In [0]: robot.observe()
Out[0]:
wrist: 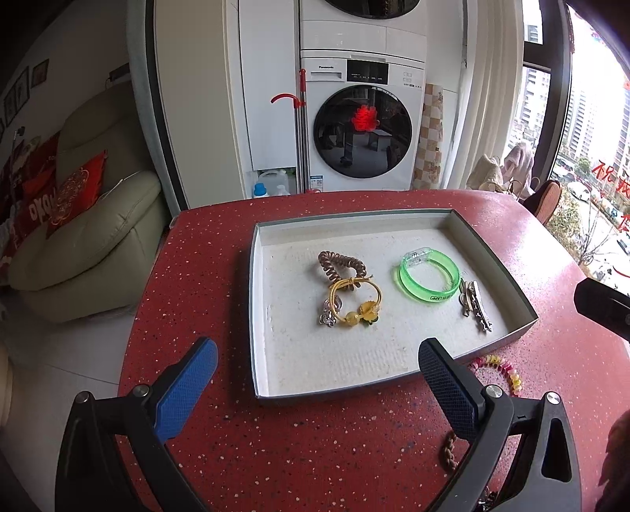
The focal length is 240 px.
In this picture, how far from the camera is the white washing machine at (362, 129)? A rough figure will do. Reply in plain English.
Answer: I'd estimate 102 centimetres.
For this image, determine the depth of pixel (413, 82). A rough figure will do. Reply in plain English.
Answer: Somewhere near 84 centimetres.
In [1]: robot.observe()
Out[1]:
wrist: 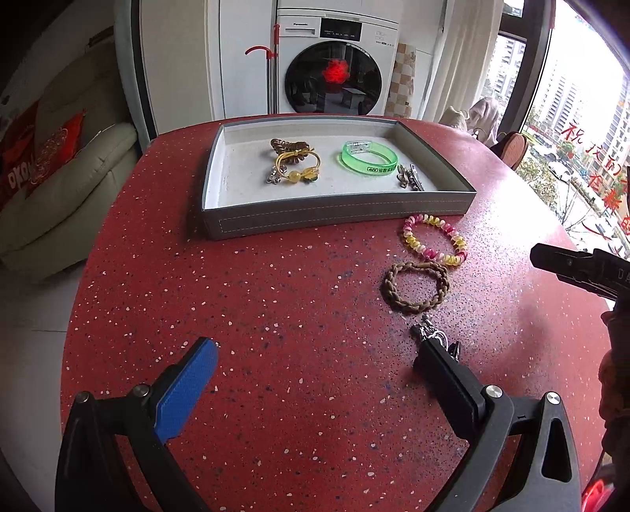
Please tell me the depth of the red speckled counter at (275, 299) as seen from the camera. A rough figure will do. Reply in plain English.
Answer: Close to 18 centimetres.
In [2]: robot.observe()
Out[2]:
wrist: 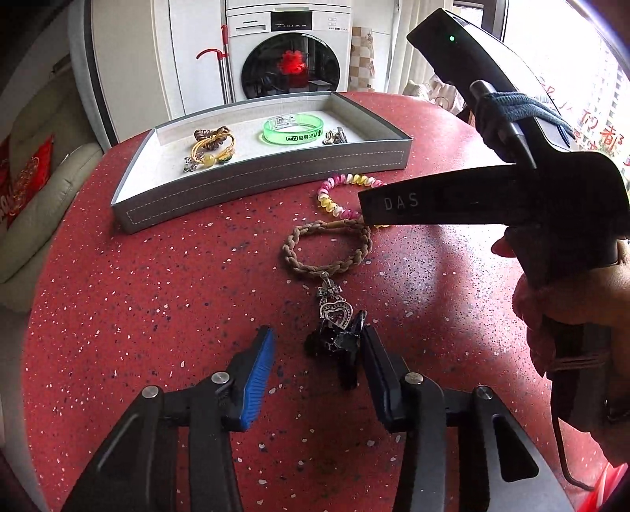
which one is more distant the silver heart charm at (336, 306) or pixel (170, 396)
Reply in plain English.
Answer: My answer is the silver heart charm at (336, 306).
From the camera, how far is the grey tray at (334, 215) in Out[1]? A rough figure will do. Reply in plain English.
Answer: Close to 22 centimetres.
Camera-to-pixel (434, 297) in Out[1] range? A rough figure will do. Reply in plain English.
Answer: 18 centimetres or so.
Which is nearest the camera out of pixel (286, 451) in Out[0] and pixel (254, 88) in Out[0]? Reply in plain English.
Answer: Pixel (286, 451) in Out[0] sits closer.
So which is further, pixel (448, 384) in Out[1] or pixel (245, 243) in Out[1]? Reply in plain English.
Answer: My answer is pixel (245, 243) in Out[1].
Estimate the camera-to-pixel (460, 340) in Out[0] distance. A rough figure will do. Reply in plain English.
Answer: Approximately 21 centimetres.
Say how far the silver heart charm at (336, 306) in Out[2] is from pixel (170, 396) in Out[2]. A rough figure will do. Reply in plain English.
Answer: 10 centimetres
